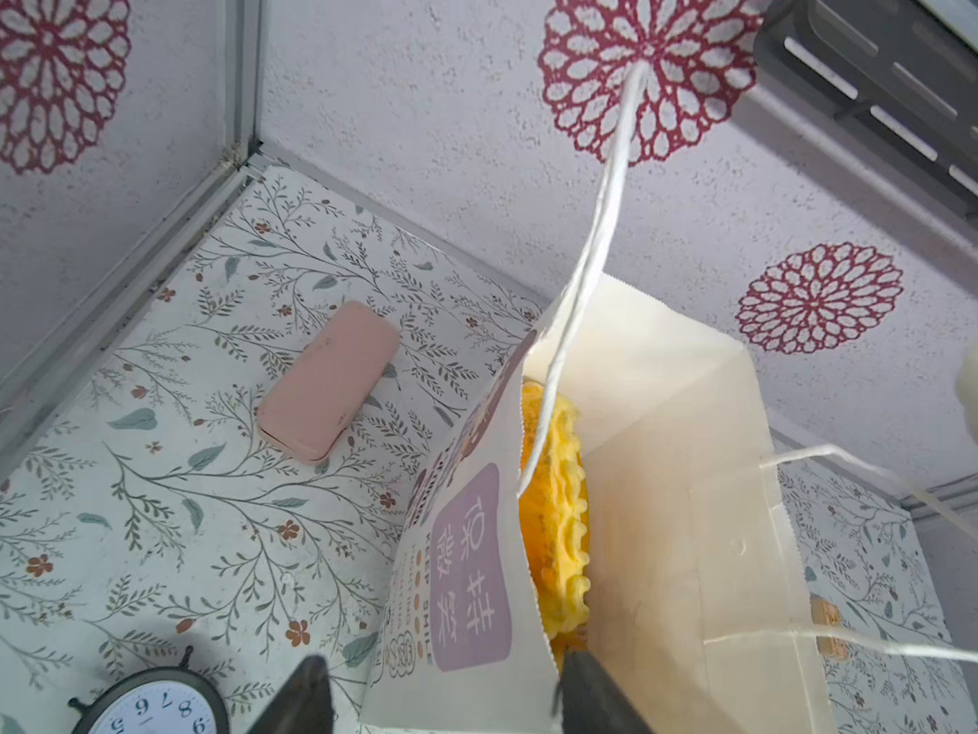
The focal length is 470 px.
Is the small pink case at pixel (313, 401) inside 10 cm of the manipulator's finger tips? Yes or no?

No.

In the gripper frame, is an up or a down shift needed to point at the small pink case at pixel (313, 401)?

Down.

